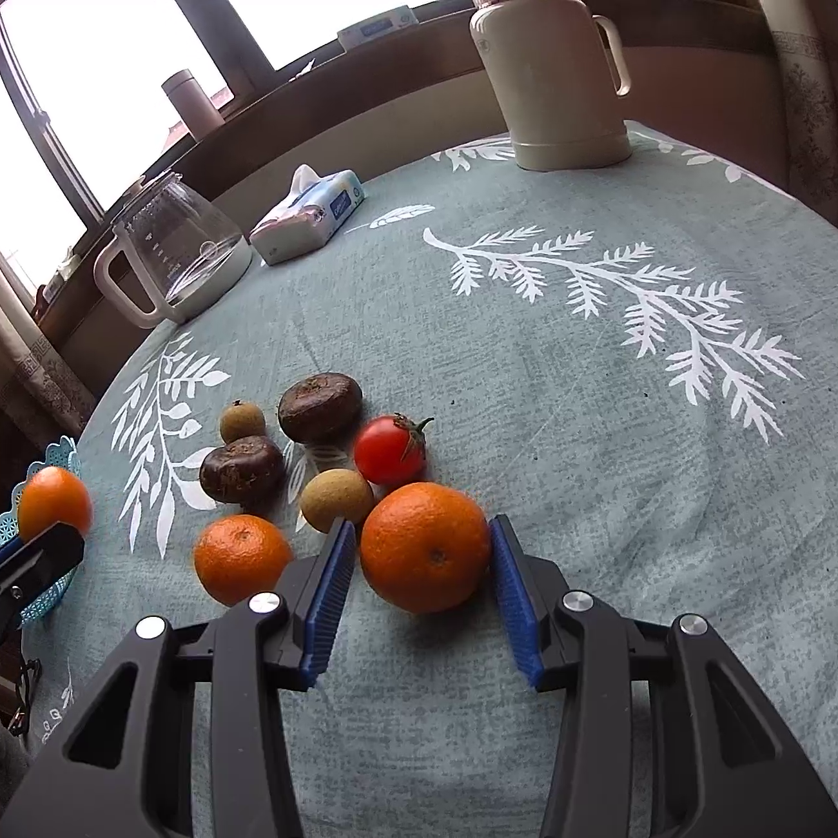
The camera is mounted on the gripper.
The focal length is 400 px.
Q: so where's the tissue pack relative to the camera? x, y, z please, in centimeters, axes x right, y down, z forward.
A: [-11.0, -23.6, 37.0]
